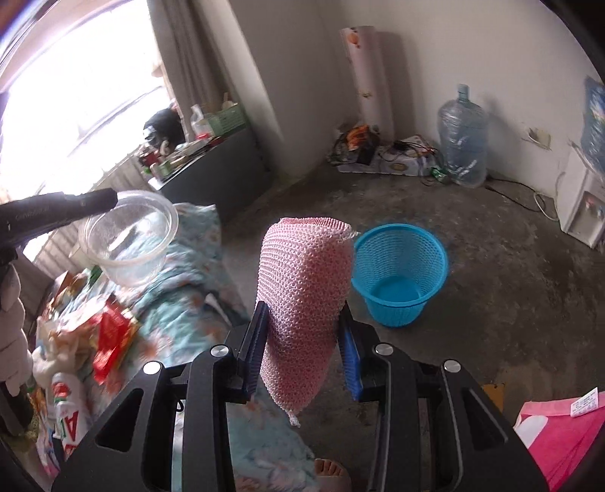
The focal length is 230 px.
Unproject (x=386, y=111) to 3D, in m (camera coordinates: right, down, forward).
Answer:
(0.479, -0.767, 1.061)

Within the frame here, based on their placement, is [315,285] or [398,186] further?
[398,186]

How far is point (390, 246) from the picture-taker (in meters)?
0.655

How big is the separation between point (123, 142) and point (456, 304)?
8.853 ft

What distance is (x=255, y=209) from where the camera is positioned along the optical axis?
1.288 metres

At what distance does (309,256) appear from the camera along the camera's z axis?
9.7 cm

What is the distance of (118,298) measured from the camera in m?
0.287

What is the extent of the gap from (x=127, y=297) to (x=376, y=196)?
105.2cm

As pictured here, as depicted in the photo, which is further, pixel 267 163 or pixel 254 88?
pixel 267 163

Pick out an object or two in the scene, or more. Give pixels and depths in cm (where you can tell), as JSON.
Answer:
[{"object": "blue plastic wastebasket", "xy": [398, 272], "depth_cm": 71.3}, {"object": "clear plastic bowl", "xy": [131, 236]}, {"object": "pink knitted sponge", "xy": [304, 298], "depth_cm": 9.6}]

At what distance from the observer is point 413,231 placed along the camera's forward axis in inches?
23.19

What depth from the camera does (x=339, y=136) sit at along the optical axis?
3.946ft

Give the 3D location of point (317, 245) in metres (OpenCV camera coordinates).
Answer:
(0.008, -0.002, 0.097)

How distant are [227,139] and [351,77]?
2.919 feet

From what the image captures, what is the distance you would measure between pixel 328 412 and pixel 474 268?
2.220 feet

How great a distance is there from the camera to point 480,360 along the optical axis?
0.465 metres

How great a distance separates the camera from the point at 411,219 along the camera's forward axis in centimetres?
89.2

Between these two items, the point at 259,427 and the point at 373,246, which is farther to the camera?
the point at 373,246
